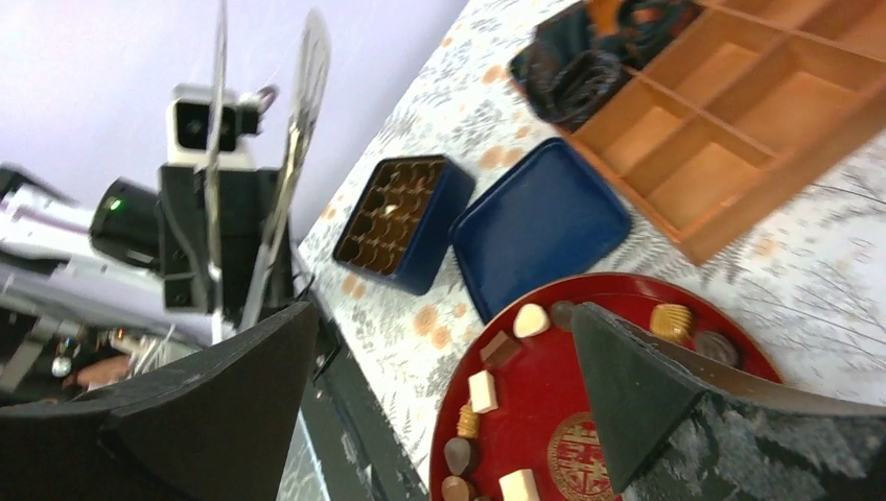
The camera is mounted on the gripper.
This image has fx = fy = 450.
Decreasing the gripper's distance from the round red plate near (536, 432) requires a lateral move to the right.
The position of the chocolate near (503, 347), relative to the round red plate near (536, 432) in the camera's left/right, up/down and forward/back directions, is 2.4 centimeters left, 6.6 centimeters up and 4.6 centimeters forward.
